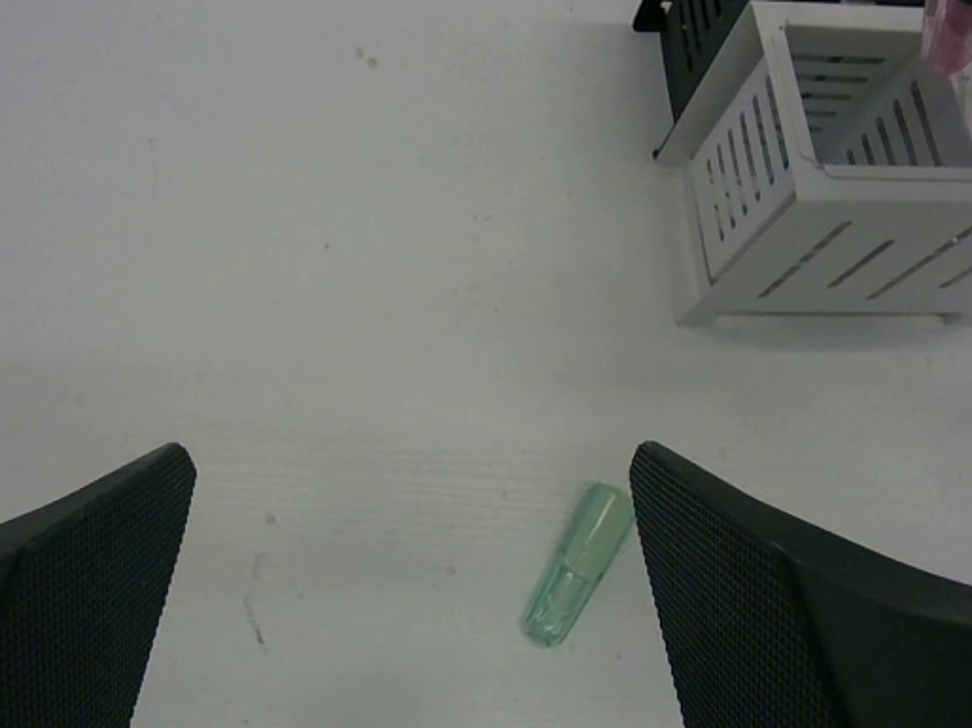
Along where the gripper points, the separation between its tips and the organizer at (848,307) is 215 mm.
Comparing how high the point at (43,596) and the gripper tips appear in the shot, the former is lower.
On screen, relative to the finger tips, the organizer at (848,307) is higher.
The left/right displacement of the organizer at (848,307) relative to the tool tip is 232 mm to the right.
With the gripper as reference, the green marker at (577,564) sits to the right.
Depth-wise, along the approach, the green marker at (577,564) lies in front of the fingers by 91 mm.
